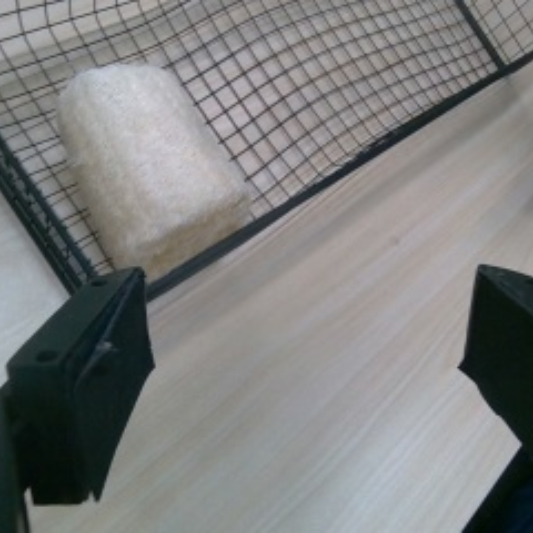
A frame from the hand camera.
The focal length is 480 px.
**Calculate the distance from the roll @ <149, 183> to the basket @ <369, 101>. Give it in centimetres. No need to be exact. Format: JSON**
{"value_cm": 20}

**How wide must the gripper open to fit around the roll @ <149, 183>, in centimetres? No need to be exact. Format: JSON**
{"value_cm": 6}

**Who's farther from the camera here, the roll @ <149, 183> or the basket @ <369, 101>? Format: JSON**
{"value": "basket"}

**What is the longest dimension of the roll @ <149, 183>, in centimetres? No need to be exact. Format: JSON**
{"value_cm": 8}

